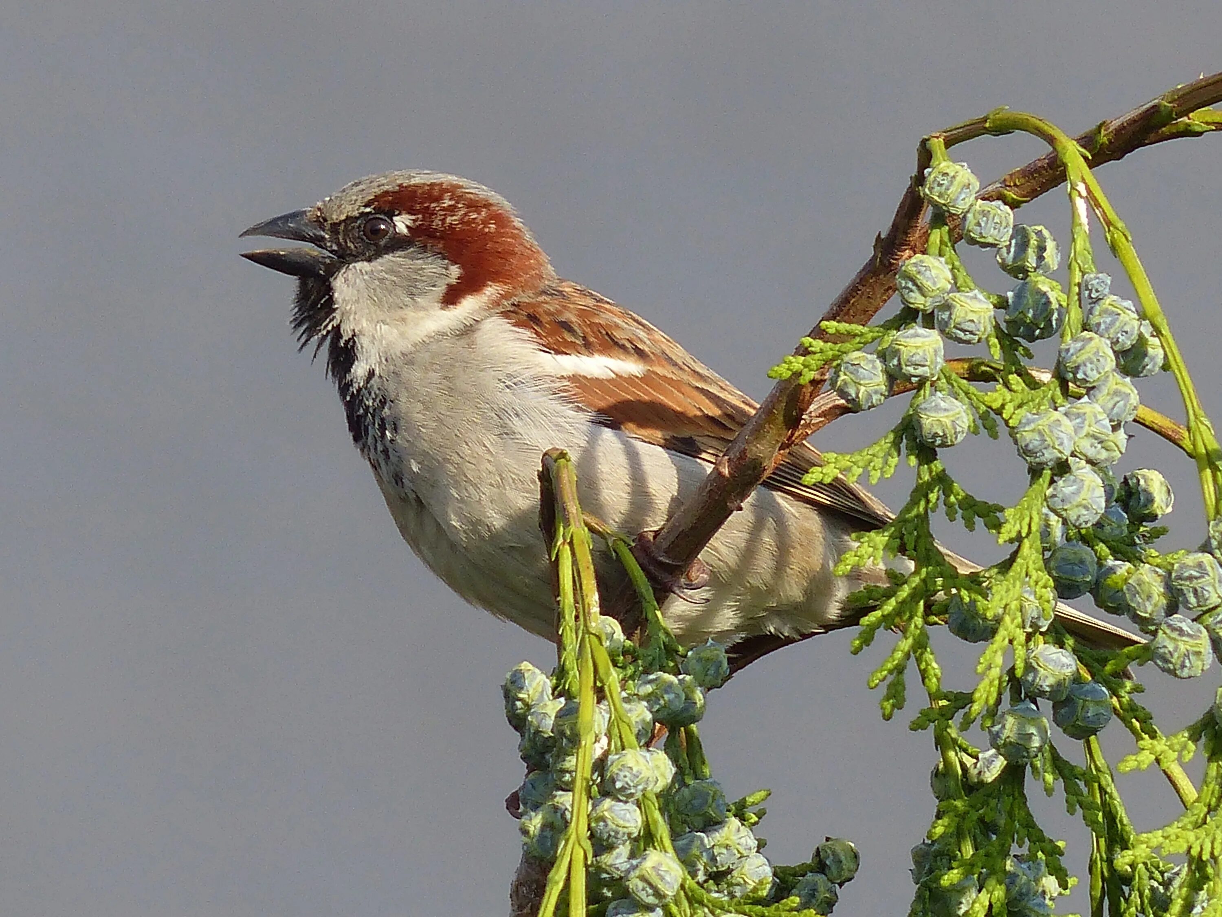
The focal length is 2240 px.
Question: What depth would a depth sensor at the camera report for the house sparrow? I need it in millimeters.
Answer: 325 millimeters

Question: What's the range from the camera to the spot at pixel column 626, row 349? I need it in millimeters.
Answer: 347 millimeters

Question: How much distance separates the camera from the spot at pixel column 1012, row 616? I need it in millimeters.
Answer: 206 millimeters

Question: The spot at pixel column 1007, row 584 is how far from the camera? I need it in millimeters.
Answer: 207 millimeters

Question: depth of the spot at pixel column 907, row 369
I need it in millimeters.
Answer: 211 millimeters

